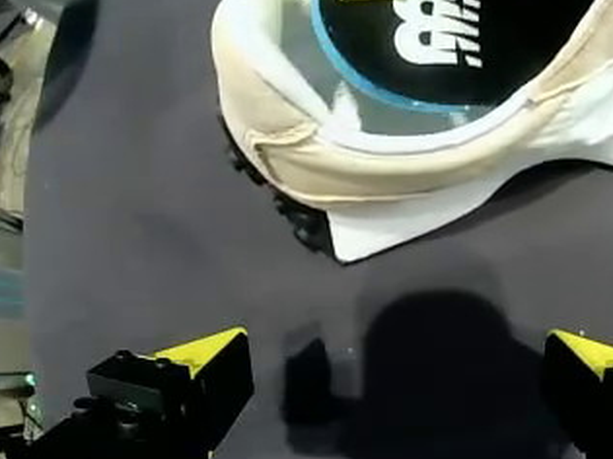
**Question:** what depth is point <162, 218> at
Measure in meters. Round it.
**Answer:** 0.23 meters

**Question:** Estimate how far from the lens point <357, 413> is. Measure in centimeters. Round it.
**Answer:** 18 centimeters

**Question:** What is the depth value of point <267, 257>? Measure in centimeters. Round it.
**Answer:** 21 centimeters

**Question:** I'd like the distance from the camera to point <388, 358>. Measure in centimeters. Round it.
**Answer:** 18 centimeters

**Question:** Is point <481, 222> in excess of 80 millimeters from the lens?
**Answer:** Yes

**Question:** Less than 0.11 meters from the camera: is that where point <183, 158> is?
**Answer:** No

